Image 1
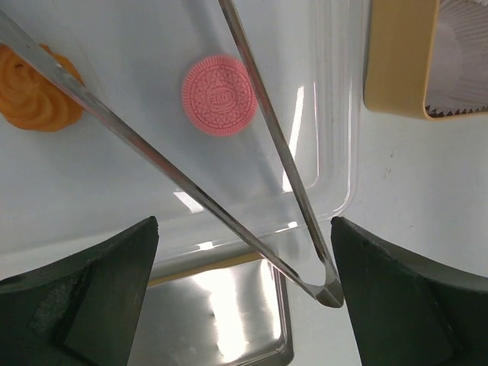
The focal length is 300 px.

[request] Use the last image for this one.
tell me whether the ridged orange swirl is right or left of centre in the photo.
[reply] Left.
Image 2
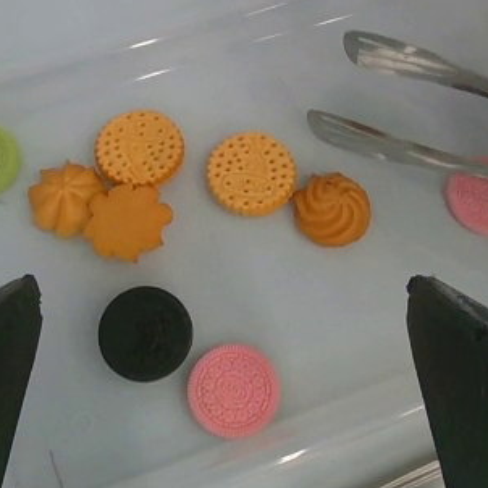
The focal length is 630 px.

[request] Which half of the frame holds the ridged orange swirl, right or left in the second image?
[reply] Right.
